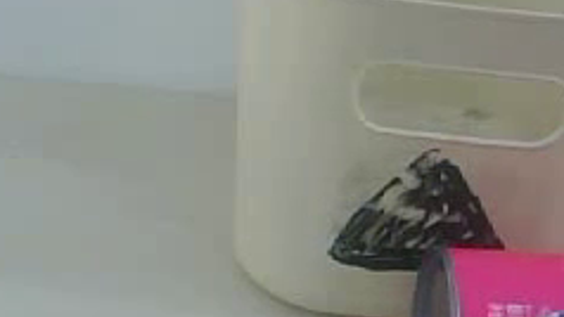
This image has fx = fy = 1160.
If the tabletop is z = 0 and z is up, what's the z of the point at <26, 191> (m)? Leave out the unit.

0.000

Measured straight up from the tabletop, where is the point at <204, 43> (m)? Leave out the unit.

0.029

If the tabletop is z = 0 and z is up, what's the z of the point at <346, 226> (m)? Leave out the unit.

0.050

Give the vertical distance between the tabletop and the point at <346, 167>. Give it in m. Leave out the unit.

0.077

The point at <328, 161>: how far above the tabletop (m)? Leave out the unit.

0.078

